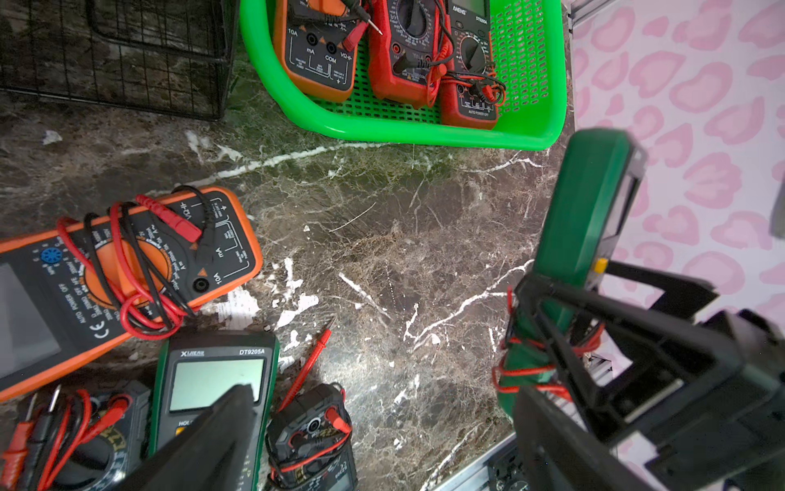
Which side edge of the frame is the orange multimeter located at [61, 326] closest to: right or left?
a: left
b: right
a

Would a leftward swipe starting at the orange multimeter located at [61, 326], as seen by the camera, head toward the green-edged multimeter located at [205, 362]?
a: yes
b: no
b

